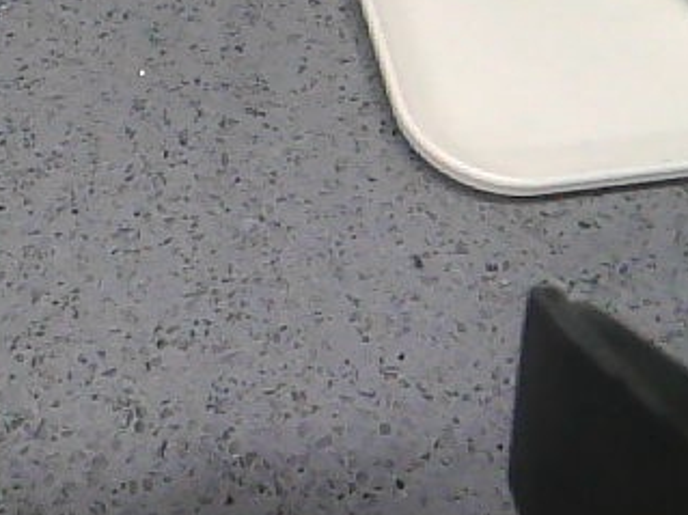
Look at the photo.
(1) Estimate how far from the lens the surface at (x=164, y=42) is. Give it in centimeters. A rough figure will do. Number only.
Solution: 32
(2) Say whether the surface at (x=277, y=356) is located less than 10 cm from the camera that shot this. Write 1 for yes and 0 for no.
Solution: 0
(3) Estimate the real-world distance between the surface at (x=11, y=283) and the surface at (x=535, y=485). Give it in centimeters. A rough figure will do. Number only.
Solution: 19
